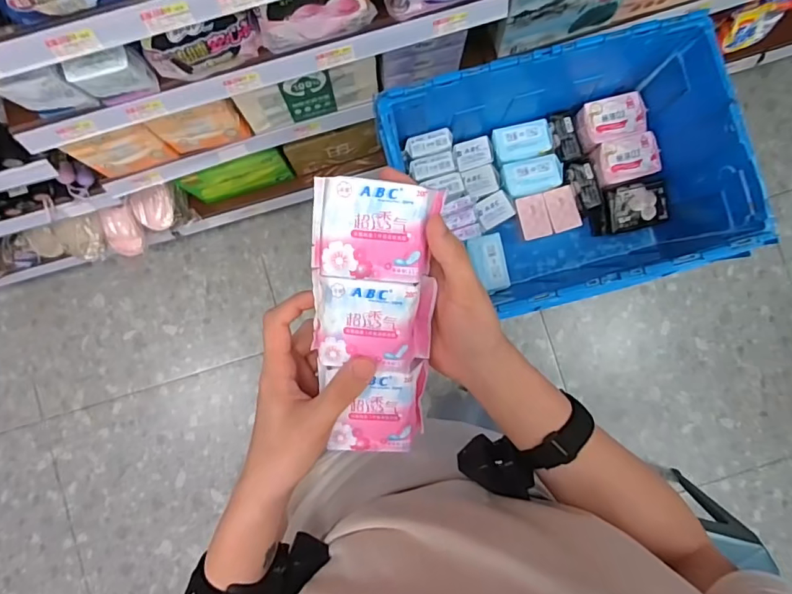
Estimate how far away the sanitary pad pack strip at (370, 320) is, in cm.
35.8
